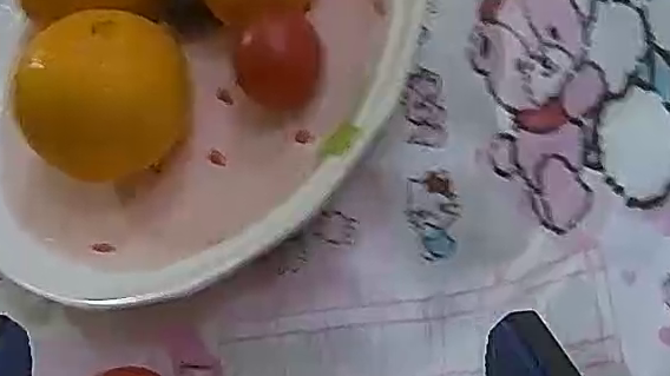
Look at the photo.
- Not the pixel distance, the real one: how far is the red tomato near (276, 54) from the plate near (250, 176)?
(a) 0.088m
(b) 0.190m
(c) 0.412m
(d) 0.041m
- d
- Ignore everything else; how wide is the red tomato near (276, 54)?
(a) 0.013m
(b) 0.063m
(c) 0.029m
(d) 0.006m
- c
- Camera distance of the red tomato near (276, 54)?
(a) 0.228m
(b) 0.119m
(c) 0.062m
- a
